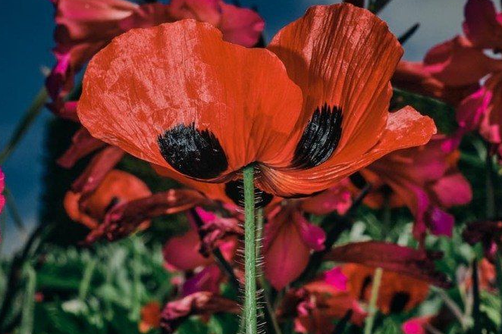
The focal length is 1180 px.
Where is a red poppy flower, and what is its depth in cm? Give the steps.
Location: (253, 100)
Edges: (79, 102), (431, 120)
Size in pixels = √((431 − 79)² + (120 − 102)²) = 352 px
Real size ≈ 8.0 cm
Depth = focal length × real size / size in pixels = 1180 × 8.0 / 352 = 26.8 cm
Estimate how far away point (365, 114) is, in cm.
26.8
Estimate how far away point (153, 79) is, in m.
0.263
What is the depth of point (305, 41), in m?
0.267
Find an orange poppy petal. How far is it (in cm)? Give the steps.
Location: (188, 101)
Edges: (83, 83), (299, 116)
Size in pixels = √((299 − 83)² + (116 − 83)²) = 219 px
Real size ≈ 4.9 cm
Depth = focal length × real size / size in pixels = 1180 × 4.9 / 219 = 26.4 cm
